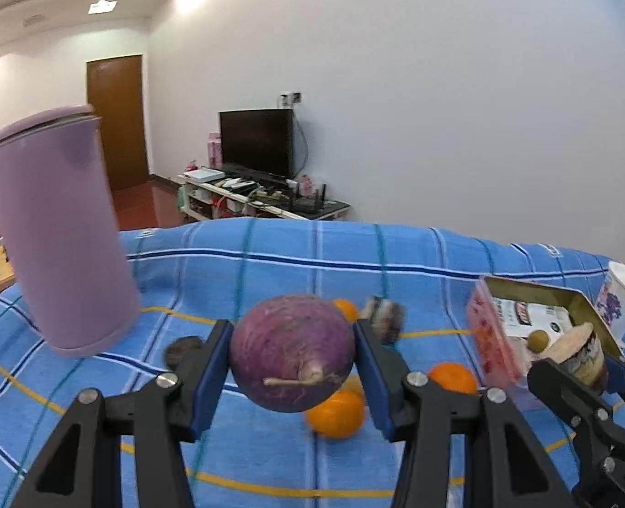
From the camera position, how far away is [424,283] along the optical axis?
30.5 centimetres

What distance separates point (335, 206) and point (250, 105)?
1.081 metres

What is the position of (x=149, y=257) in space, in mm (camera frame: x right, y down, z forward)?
(-207, 5, 314)

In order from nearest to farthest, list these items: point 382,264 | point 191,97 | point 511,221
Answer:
point 382,264
point 511,221
point 191,97

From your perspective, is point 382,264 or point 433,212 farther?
point 433,212

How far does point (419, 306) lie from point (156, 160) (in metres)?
4.180

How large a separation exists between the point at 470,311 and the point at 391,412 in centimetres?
26.3

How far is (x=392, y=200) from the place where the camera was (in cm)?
143.0

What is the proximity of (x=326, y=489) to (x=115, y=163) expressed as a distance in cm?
443.5

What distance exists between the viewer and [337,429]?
6.22 inches

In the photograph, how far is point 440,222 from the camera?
128.9 centimetres

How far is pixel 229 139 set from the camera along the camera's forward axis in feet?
6.272

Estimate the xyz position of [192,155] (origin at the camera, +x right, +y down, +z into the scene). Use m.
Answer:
(-1.269, -1.061, 2.673)

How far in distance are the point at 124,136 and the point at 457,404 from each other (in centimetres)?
447.9

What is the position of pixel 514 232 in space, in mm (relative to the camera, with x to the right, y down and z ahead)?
(933, -96, 1040)

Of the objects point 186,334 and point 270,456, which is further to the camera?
point 186,334

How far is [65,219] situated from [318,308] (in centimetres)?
21.2

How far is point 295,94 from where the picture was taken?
61.54 inches

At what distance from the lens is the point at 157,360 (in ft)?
0.688

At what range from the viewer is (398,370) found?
0.281ft

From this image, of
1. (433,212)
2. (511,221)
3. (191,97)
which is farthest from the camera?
(191,97)

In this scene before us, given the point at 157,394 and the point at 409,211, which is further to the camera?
the point at 409,211

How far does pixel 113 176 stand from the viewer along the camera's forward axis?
322.1cm
